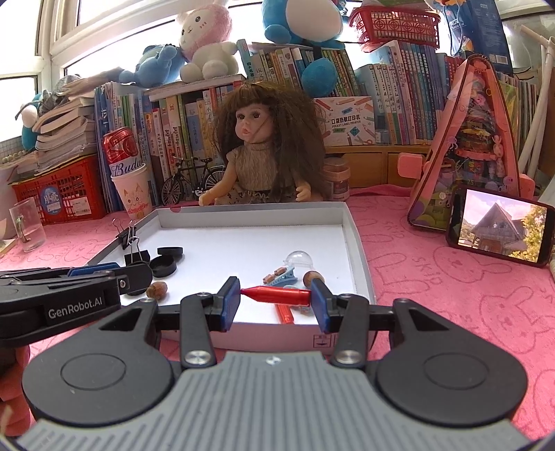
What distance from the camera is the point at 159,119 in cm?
48.4

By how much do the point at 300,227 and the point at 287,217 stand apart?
0.080ft

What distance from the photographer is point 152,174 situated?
20.84 inches

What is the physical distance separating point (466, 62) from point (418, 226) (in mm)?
241

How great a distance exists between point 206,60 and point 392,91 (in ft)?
1.309

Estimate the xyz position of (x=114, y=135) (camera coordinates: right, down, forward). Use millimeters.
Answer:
(-302, -161, 400)

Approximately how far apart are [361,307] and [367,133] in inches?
18.04

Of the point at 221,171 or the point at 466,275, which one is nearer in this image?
the point at 466,275

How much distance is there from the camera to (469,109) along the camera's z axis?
9.34 inches

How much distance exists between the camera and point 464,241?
10.48 inches

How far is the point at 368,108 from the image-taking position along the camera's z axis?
0.448 metres

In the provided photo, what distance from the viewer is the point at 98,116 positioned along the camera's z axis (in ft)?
1.454

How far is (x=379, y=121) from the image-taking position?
17.99 inches

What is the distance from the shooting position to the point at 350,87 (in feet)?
1.591

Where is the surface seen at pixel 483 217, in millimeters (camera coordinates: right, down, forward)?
(264, -4, 249)

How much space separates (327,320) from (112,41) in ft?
3.073

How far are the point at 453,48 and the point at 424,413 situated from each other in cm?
73.1

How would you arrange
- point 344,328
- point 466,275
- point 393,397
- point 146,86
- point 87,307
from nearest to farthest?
point 393,397 → point 344,328 → point 87,307 → point 466,275 → point 146,86

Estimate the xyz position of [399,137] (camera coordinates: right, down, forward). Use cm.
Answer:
(25.6, -17.3, 47.0)

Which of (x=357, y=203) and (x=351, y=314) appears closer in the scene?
(x=351, y=314)

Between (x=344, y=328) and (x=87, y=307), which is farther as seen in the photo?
(x=87, y=307)

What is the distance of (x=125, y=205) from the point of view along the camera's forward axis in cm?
46.5

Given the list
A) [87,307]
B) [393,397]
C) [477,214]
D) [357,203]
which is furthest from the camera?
[357,203]
